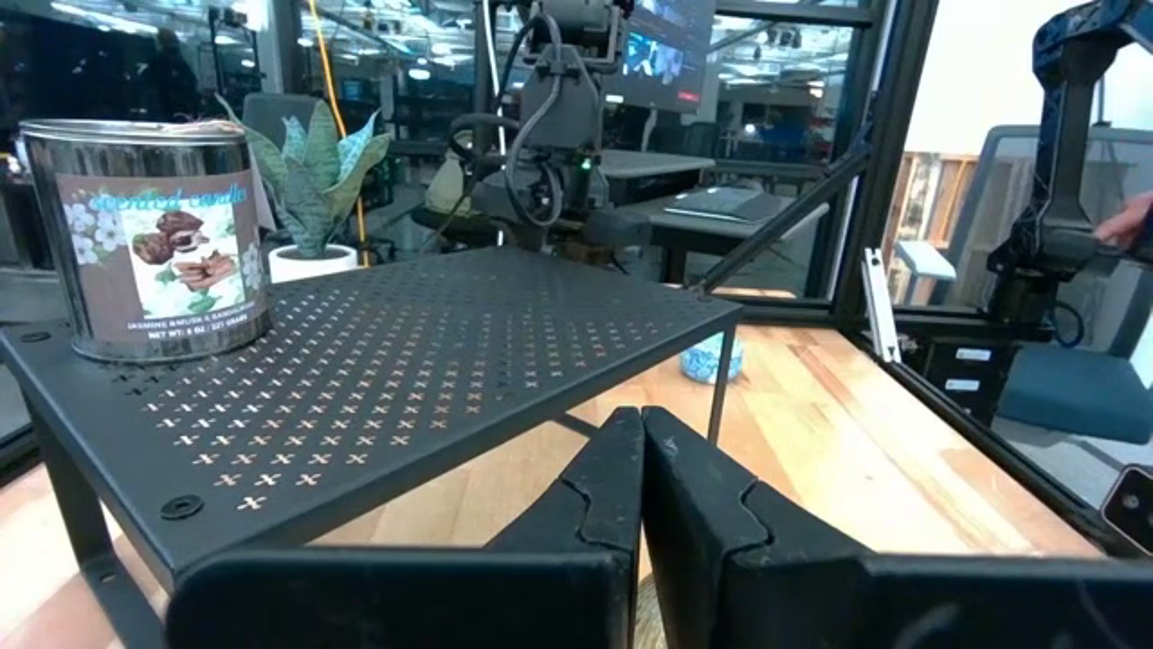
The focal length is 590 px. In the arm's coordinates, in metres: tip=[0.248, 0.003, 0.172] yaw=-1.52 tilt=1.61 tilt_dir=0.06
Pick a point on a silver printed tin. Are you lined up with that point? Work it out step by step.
Silver printed tin: pixel (148, 235)
Where the gripper would land if lowered straight down: below the picture
Error right in the picture ≈ -0.178 m
Error up in the picture ≈ 0.123 m
Picture right, in the arm's axes = (cos(yaw), sin(yaw)) = (cos(-1.52), sin(-1.52)) = (0.051, -0.999)
Picture up, in the arm's axes = (-sin(yaw), cos(yaw)) = (0.999, 0.051)
Move = error right × picture right + error up × picture up = -0.178 × (0.051, -0.999) + 0.123 × (0.999, 0.051) = (0.114, 0.184) m
Goal = tip + move = (0.248, 0.003) + (0.114, 0.184) = (0.362, 0.187) m
Length of the move = √(0.114² + 0.184²) = 0.216 m
Lined up (within 0.02 m)? 0.216 ≥ 0.02, so no
